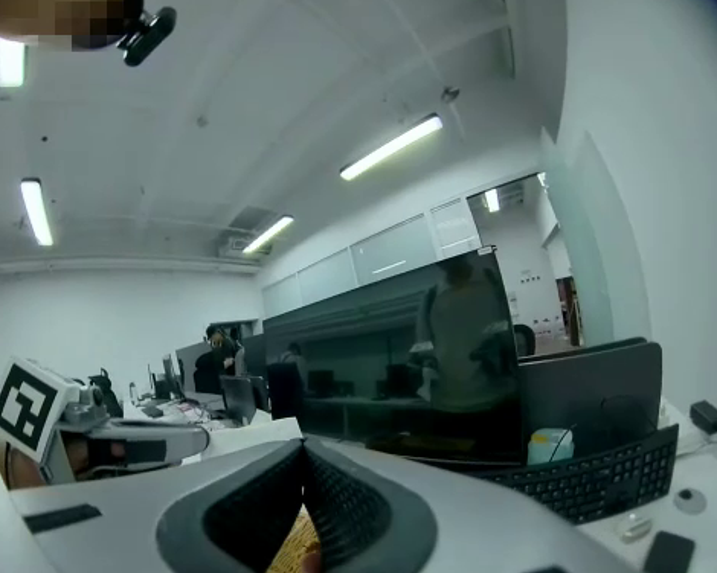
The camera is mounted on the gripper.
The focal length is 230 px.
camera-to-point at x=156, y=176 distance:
6.7 feet
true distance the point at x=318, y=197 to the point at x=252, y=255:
6.0 feet
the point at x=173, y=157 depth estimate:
6.9 feet
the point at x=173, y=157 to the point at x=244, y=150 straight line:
2.9 feet
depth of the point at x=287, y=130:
8.4 feet
